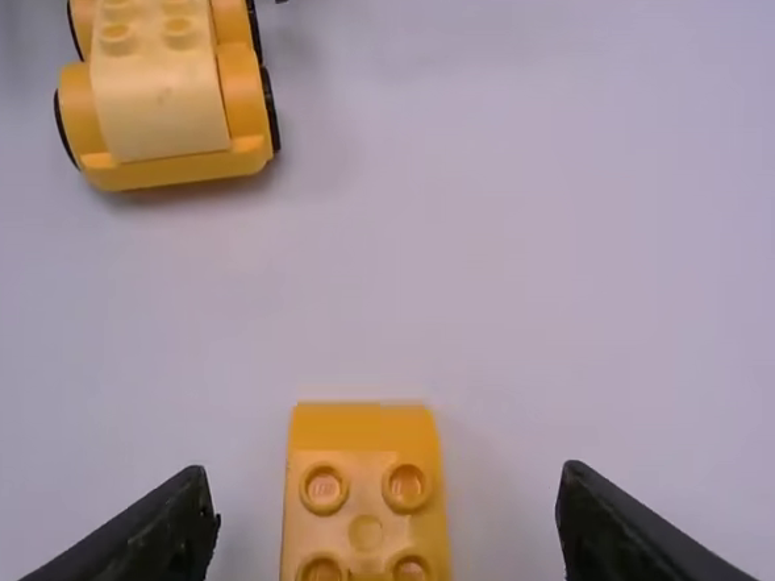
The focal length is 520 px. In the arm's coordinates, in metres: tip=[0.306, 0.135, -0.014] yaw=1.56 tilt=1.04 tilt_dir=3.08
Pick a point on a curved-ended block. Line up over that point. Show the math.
Curved-ended block: pixel (365, 511)
Spot straight below the gripper: (384, 497)
Gap right in the image ≈ -0.003 m
Gap up in the image ≈ -0.003 m
Image right, in the arm's axes = (cos(yaw), sin(yaw)) = (cos(1.56), sin(1.56)) = (0.011, 1.000)
Image up, in the arm's axes = (-sin(yaw), cos(yaw)) = (-1.000, 0.011)
Move = gap right × image right + gap up × image up = -0.003 × (0.011, 1.000) + (-0.003) × (-1.000, 0.011) = (0.003, -0.003) m
Target = tip + move = (0.306, 0.135) + (0.003, -0.003) = (0.309, 0.132) m
Length of the move = √(0.003² + (-0.003)²) = 0.004 m
Lined up before moving (within 0.02 m)? 0.004 < 0.02, so yes
